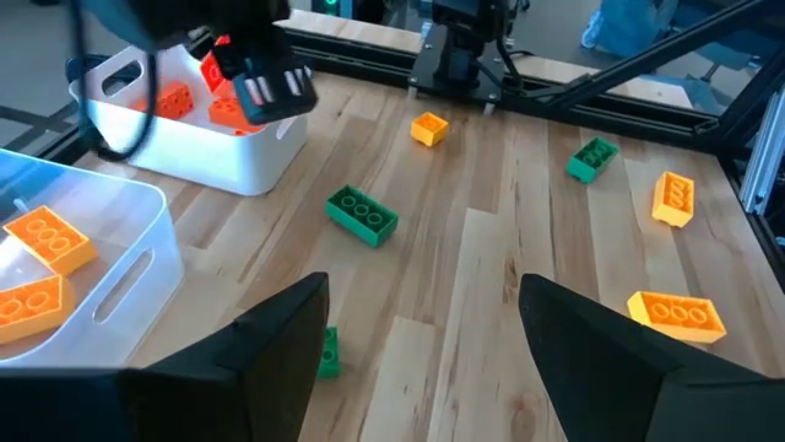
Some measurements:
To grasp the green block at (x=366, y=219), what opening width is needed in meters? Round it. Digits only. 0.04
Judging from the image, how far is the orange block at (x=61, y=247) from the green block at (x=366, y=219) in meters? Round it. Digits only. 0.25
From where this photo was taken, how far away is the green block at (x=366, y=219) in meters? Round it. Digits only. 0.37
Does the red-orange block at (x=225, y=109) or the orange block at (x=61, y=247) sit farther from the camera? red-orange block
